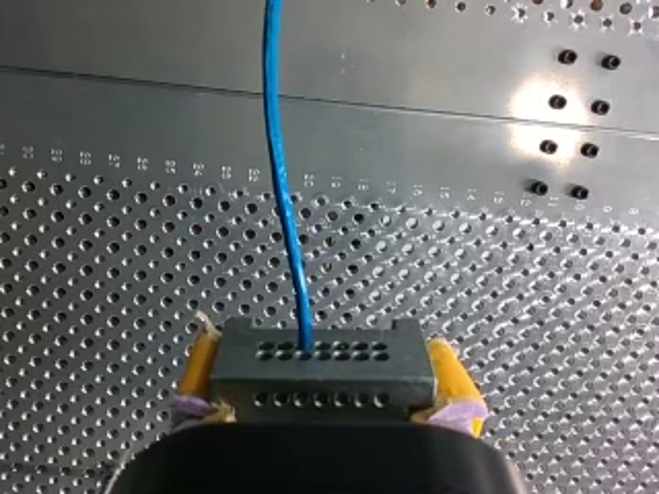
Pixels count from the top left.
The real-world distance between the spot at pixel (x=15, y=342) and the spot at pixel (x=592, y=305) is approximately 44.8 cm.
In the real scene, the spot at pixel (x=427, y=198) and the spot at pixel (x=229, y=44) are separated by 17.5 cm, point to point.
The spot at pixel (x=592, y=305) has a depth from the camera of 48.4 cm.
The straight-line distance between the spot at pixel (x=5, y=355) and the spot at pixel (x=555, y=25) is 47.0 cm.
